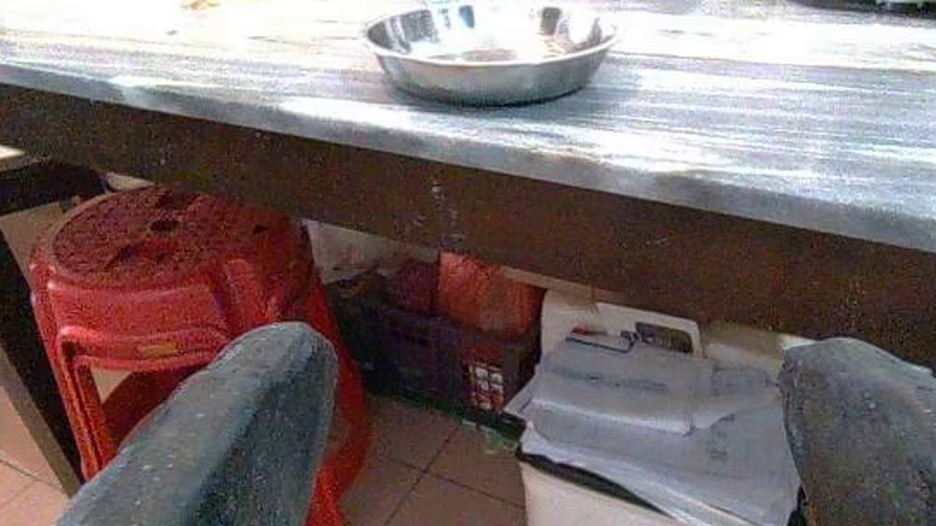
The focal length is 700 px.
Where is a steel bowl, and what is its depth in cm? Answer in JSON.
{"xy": [488, 49], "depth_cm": 46.1}
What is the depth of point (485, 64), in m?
0.369
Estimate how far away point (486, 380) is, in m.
1.156
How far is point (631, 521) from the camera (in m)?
0.820
